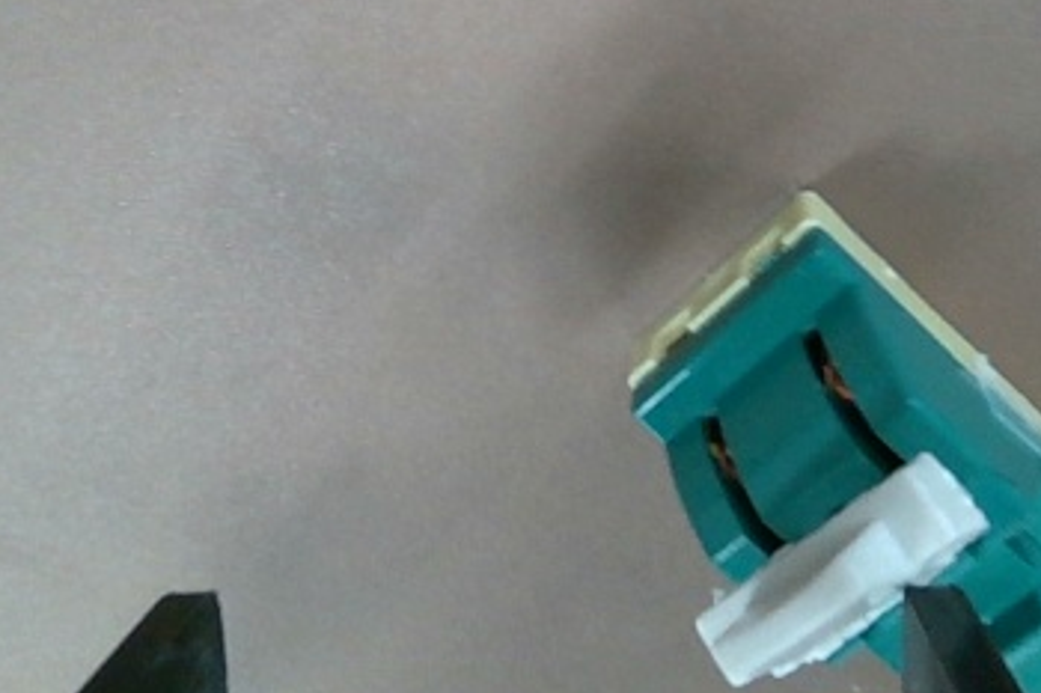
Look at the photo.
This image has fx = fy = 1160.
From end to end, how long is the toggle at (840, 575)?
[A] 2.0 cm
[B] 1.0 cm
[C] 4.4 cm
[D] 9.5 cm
C
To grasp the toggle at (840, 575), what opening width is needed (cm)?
1.5 cm.
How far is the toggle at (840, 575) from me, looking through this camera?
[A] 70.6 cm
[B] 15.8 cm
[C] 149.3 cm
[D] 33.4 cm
B
